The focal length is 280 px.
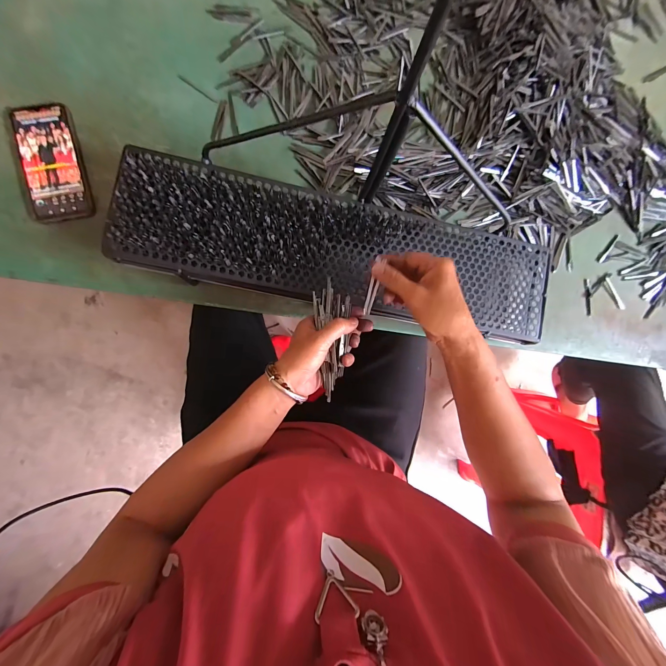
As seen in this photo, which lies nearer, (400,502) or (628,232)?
(400,502)

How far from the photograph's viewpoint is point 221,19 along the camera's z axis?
44.6 centimetres

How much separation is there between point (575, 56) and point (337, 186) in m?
0.465

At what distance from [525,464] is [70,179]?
0.688 m

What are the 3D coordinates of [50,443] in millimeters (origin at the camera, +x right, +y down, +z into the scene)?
(-983, 384, 980)

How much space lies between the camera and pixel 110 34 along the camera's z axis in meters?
0.427

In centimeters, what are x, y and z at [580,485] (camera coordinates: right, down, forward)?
(62.5, 38.6, 71.2)

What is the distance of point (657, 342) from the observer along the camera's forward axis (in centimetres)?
52.3

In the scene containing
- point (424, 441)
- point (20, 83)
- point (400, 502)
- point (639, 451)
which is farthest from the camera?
point (424, 441)

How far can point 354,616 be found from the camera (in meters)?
0.189

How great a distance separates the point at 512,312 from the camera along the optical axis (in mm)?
429

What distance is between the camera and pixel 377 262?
1.050 feet

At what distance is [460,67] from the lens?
48.7 centimetres

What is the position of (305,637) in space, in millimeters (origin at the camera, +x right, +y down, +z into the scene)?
(-17, 189, 175)

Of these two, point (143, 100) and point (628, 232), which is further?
point (628, 232)

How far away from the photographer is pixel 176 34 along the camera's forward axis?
1.434 ft

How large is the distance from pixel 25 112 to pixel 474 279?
67.6 centimetres

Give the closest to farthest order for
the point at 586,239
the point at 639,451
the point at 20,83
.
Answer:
the point at 20,83 → the point at 586,239 → the point at 639,451

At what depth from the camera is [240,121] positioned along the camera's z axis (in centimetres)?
44.2

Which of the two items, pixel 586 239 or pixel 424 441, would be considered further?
pixel 424 441

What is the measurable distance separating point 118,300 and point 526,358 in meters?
1.581

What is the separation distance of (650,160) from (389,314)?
0.593 metres

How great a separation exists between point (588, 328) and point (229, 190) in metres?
0.635
